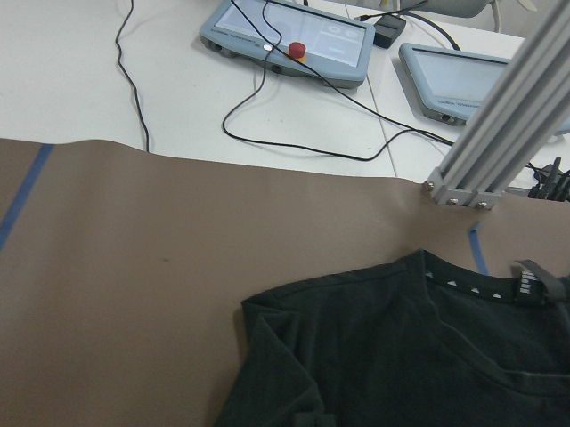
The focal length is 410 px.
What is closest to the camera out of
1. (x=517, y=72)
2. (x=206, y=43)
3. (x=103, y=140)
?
(x=517, y=72)

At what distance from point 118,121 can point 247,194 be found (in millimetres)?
288

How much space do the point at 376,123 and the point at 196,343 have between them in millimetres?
507

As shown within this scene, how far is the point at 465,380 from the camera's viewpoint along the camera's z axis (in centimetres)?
29.8

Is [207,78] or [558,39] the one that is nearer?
[558,39]

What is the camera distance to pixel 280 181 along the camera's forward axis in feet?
1.312

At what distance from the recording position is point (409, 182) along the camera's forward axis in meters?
0.427

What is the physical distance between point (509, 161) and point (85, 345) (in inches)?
14.72

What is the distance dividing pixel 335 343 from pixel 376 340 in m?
0.033

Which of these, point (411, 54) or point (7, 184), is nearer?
point (7, 184)

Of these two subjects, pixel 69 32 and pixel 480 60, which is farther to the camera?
pixel 480 60

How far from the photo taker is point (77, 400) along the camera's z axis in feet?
0.811

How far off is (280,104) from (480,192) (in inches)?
14.24

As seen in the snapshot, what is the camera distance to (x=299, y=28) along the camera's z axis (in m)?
0.773

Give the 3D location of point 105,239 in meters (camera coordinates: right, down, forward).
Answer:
(-0.139, 0.019, 0.321)

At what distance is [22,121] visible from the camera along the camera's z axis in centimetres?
52.7

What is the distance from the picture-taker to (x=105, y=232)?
1.067ft

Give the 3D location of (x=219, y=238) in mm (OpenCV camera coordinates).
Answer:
(-55, 19, 343)

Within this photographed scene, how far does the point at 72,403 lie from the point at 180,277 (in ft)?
0.344

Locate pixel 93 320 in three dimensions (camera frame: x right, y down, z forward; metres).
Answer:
(-0.129, 0.071, 0.280)

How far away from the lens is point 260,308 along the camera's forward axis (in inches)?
11.76

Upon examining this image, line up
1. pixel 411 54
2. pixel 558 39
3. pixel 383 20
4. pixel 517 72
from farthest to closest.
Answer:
pixel 383 20 > pixel 411 54 > pixel 517 72 > pixel 558 39

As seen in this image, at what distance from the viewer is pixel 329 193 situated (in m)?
0.401
